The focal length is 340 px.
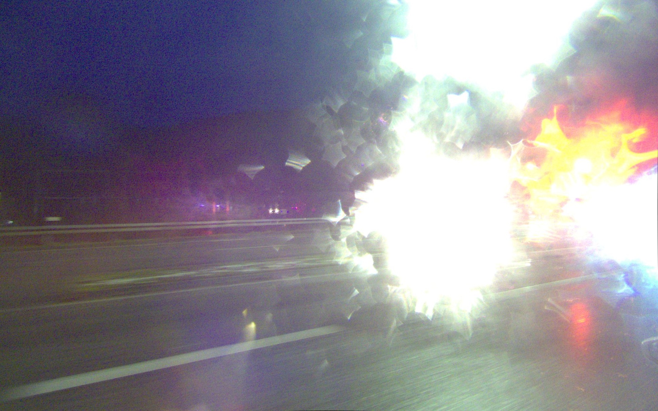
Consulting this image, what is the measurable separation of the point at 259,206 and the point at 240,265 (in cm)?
1406

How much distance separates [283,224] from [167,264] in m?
15.0

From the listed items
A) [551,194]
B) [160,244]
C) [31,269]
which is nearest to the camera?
[31,269]

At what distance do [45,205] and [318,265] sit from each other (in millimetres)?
15708

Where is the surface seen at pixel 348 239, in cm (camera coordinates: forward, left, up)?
(1363, -66, -123)

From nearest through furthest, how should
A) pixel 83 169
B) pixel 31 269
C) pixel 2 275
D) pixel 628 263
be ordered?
pixel 2 275, pixel 31 269, pixel 628 263, pixel 83 169

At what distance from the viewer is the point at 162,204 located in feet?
68.0

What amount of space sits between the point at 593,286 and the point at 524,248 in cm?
509

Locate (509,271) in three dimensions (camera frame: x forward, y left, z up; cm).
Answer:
(751, -395, -135)

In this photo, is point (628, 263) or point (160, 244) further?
point (160, 244)

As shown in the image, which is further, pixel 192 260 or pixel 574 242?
pixel 574 242

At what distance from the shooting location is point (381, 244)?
10928mm

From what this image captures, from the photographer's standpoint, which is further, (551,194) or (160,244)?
(551,194)

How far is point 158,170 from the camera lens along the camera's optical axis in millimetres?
58658

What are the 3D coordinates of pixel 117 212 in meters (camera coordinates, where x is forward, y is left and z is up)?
(18.85, 11.96, -0.24)

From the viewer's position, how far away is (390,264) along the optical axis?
328 inches

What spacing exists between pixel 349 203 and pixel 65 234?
2035 centimetres

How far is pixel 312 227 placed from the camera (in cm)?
1991

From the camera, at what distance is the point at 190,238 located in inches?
604

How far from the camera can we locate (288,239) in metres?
14.0

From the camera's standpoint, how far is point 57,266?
7.92 metres

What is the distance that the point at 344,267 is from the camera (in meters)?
7.98

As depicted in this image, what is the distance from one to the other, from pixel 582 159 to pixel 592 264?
30.9ft
